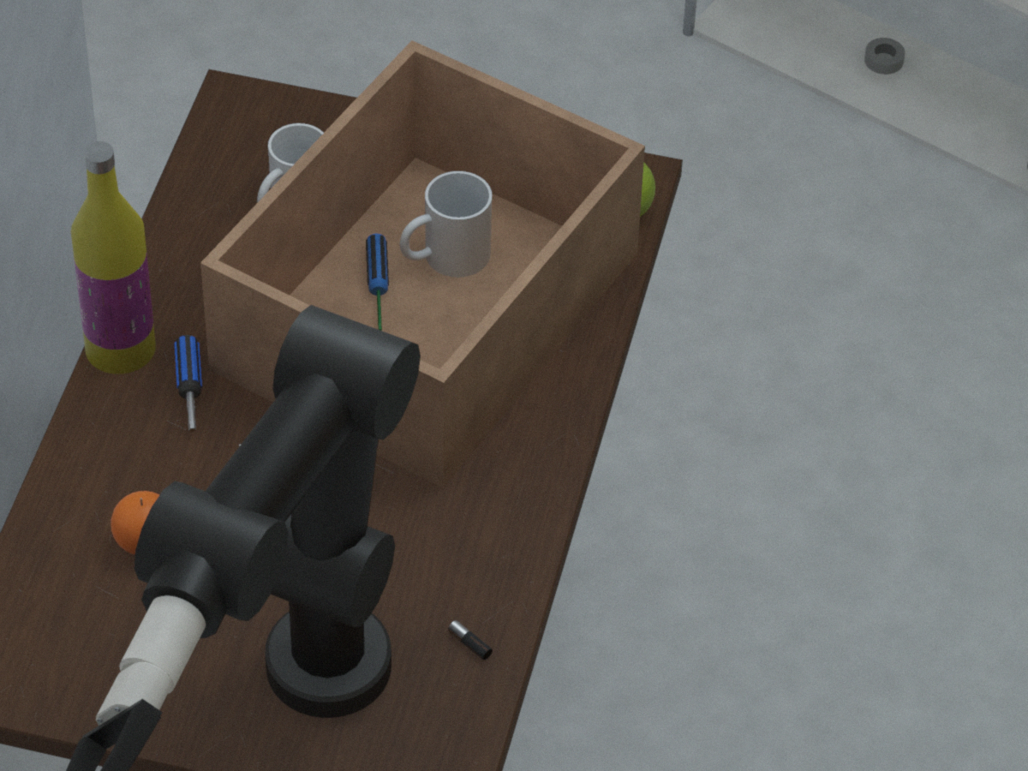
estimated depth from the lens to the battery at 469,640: 3.20m.
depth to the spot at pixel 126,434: 3.38m.
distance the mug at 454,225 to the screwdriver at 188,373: 0.33m.
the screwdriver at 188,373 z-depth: 3.40m.
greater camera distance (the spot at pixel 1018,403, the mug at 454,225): The spot at pixel 1018,403.
